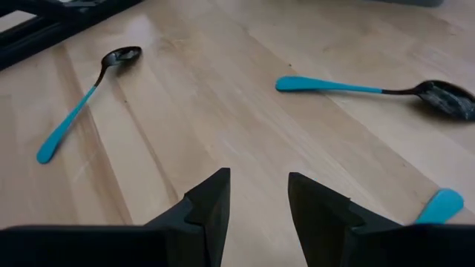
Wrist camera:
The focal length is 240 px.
Operator: If the light-blue handle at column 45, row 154 must leave the photo by the nearest side, which way does it travel, left or right?
Robot: Left
Operator: Swinging the camera to the right, is the light-blue handle lost from view later or earlier than the middle of the current shot?
Robot: Earlier
